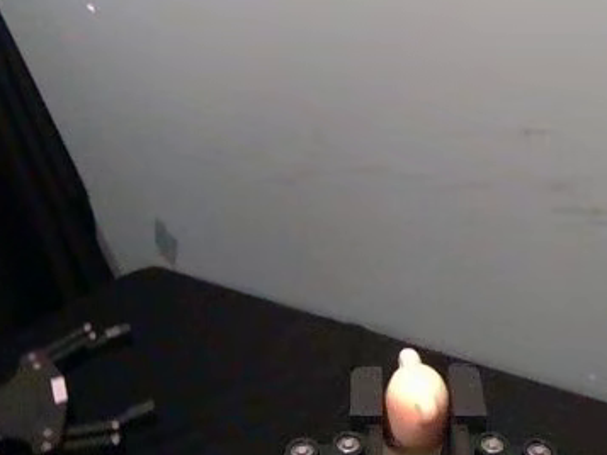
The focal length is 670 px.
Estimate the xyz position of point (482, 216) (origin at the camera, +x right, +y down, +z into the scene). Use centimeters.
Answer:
(13.9, -0.9, 51.1)

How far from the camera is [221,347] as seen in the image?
2.450 feet

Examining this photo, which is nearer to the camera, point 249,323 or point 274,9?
point 274,9

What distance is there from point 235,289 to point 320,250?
0.693 ft

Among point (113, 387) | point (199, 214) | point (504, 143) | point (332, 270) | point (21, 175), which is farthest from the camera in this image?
point (21, 175)

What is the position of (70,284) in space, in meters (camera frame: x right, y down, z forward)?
(-0.367, 0.088, 1.125)

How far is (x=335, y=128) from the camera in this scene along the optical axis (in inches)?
23.23

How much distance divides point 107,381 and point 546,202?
1.689 feet

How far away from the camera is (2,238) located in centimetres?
110.0

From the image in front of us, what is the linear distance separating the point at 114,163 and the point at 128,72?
0.186 m

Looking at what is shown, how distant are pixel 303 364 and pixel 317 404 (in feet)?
0.222

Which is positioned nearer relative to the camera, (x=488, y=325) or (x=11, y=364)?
(x=488, y=325)

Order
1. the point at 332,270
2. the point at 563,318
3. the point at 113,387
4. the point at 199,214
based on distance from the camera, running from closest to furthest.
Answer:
the point at 563,318
the point at 332,270
the point at 113,387
the point at 199,214

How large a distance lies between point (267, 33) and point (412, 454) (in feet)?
1.639

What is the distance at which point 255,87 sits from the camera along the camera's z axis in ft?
2.127

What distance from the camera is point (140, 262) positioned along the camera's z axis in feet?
3.515

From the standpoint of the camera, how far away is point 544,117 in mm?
429

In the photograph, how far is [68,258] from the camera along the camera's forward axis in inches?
43.99

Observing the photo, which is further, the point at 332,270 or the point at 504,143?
the point at 332,270

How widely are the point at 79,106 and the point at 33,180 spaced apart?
0.553 feet

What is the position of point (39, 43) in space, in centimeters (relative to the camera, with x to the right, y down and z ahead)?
(-36.6, -26.0, 96.5)

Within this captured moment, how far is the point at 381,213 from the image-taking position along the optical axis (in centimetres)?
59.8

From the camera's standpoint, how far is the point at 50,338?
2.962 ft
